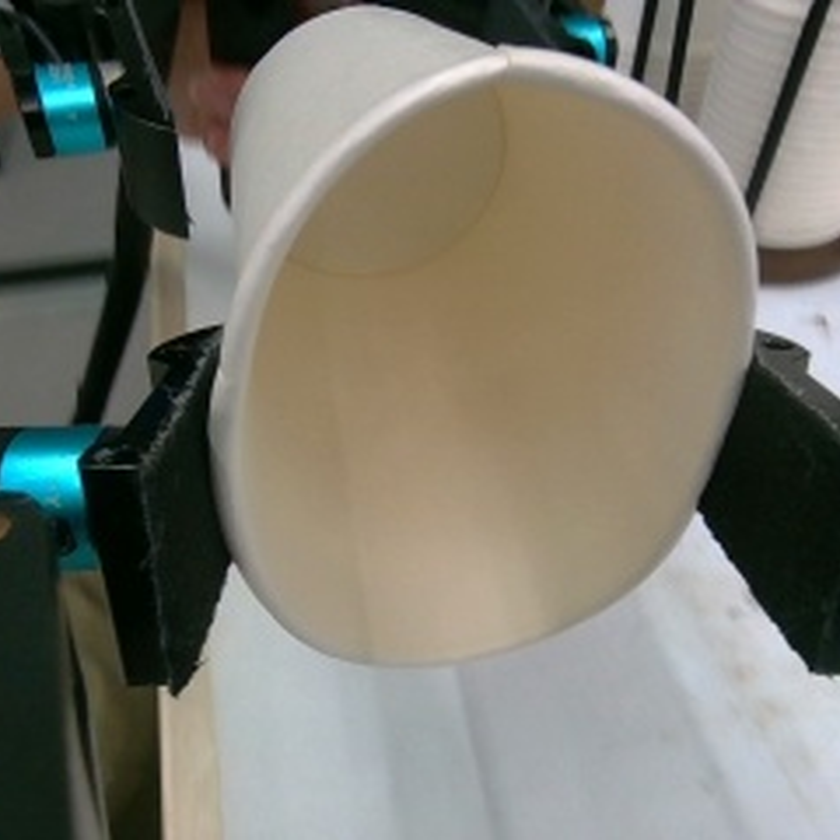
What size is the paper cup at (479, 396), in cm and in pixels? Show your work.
Actual span ≈ 7.5 cm
Opposite edges: (459, 658), (507, 51)
Span in pixels = √((507 − 459)² + (658 − 51)²) = 609 px
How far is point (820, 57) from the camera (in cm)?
28.1
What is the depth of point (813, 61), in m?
0.282
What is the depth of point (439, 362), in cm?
15.1
